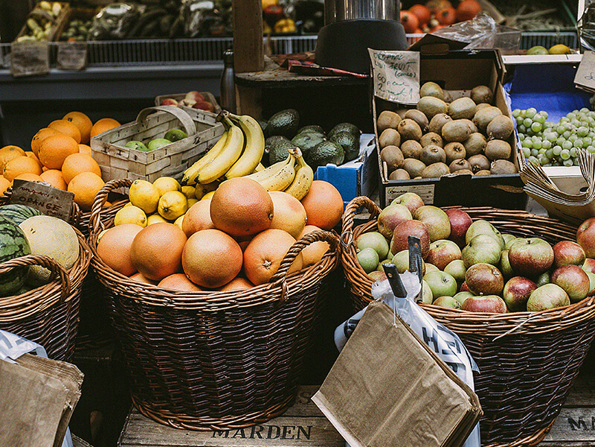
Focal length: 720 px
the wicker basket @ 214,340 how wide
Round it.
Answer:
0.4 meters.
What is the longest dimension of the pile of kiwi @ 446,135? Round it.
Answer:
0.3 meters.
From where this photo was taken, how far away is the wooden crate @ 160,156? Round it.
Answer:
1.4 meters.
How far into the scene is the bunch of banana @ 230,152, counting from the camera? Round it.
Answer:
1.4 meters.
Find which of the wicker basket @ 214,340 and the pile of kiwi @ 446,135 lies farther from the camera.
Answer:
The pile of kiwi.
